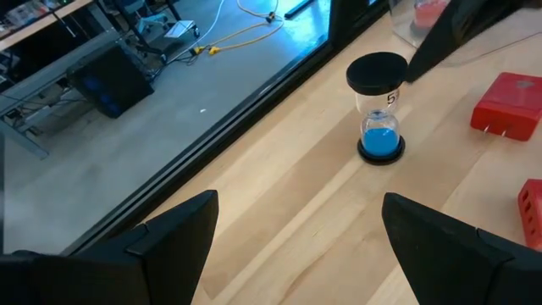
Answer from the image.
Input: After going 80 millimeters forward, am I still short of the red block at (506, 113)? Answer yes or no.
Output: Yes.
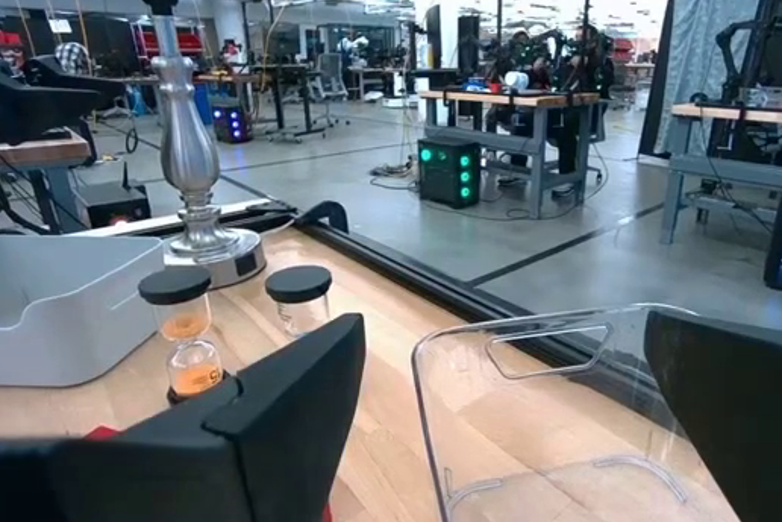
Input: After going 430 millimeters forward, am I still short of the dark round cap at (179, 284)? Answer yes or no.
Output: No.
